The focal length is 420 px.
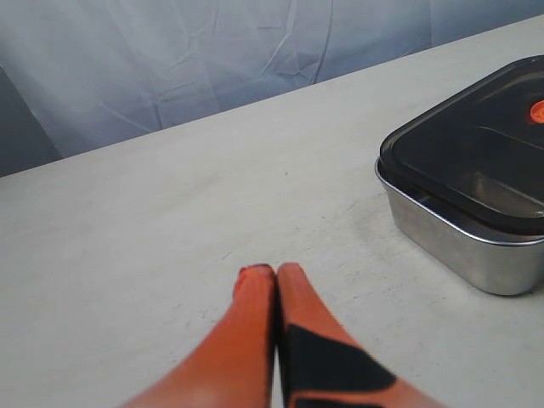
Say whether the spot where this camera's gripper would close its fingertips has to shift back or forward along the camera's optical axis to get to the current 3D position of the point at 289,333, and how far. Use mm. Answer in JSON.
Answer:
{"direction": "back", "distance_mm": 37}

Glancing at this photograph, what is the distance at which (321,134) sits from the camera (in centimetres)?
55.6

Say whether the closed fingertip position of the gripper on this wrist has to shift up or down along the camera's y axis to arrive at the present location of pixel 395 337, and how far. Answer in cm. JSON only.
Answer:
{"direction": "down", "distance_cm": 7.5}

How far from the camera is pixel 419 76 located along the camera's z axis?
2.061 feet

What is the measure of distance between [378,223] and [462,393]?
165mm

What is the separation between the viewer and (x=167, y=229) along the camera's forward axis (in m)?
0.46

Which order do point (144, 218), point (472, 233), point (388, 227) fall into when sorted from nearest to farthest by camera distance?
point (472, 233), point (388, 227), point (144, 218)

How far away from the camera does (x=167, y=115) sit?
0.75 metres

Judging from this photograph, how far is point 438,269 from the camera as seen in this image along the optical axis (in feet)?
1.09

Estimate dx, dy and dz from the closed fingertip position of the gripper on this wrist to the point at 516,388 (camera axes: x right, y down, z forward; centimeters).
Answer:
(14.4, 8.9, 13.1)

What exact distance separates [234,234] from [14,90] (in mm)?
497

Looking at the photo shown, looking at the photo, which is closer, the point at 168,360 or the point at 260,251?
the point at 168,360

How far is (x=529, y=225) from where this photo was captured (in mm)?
257

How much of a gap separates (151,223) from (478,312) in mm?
338

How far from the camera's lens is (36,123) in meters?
0.72

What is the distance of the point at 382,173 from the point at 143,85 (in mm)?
499

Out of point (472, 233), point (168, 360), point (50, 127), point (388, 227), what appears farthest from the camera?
point (50, 127)

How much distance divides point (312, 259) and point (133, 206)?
255mm

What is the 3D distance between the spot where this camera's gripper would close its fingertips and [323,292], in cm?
23.3

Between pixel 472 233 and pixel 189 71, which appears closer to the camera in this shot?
pixel 472 233

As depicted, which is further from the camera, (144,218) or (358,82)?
(358,82)

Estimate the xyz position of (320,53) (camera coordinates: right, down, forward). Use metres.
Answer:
(0.087, -0.230, 0.736)

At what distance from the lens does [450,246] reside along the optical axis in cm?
29.8

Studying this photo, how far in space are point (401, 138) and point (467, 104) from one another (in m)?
0.07

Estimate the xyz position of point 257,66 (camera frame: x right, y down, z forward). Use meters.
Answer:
(-0.023, -0.205, 0.728)

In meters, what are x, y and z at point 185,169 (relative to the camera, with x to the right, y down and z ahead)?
(-0.115, -0.021, 0.564)

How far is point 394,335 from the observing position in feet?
0.97
